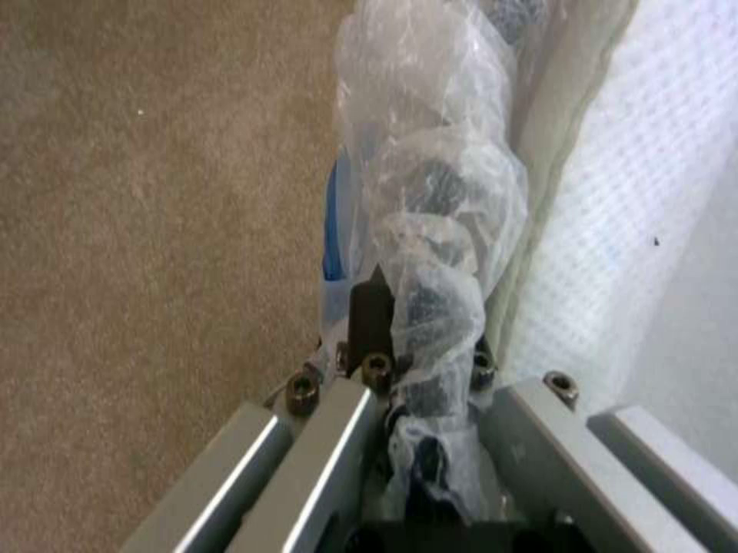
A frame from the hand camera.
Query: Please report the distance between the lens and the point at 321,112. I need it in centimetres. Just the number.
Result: 50.8
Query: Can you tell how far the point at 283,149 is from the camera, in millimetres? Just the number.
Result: 476
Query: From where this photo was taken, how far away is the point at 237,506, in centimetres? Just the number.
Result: 7.4
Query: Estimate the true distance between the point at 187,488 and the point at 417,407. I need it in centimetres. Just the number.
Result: 5.5
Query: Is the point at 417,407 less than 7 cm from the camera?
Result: no
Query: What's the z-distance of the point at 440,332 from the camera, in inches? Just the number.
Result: 4.0
